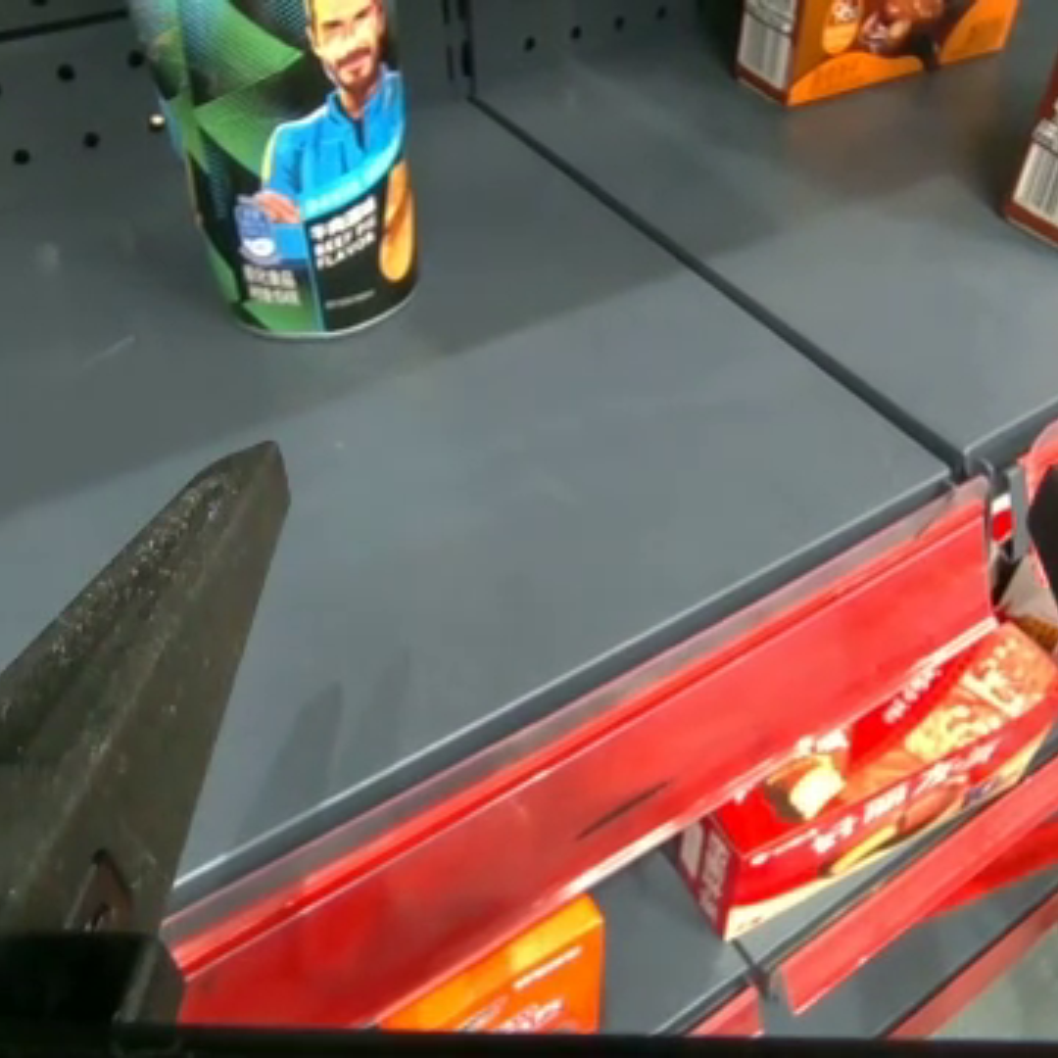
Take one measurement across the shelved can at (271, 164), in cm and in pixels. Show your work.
Actual span ≈ 6.1 cm
Edge pixels: (185, 172), (405, 154)
Span in the image = √((405 - 185)² + (172 - 154)²) = 221 px
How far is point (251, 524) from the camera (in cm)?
11.8
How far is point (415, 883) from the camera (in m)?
0.20
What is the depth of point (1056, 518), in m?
0.12
